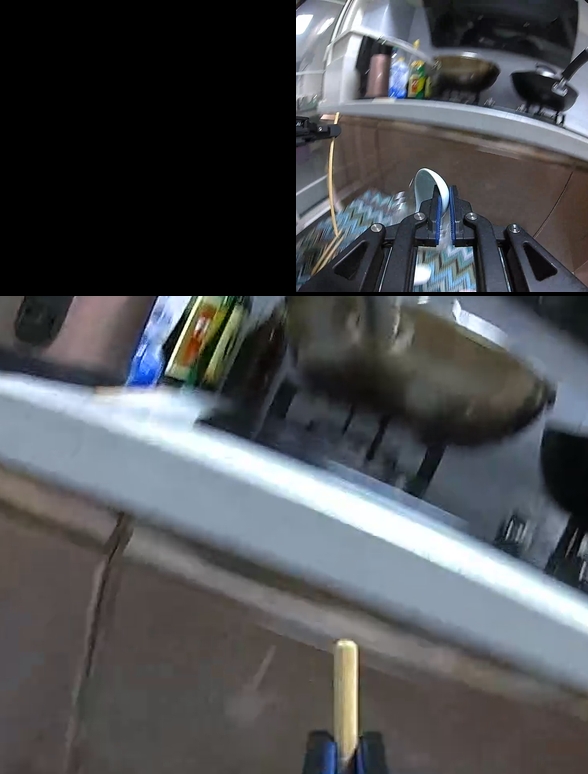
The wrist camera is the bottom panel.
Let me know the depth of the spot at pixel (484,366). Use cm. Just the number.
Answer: 42.9
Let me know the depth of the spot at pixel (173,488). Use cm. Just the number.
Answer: 28.2
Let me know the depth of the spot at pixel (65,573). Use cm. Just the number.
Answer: 30.5
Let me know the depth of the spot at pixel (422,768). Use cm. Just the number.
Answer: 35.3
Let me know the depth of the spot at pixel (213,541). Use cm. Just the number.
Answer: 29.5
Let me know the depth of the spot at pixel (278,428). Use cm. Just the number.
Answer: 55.2
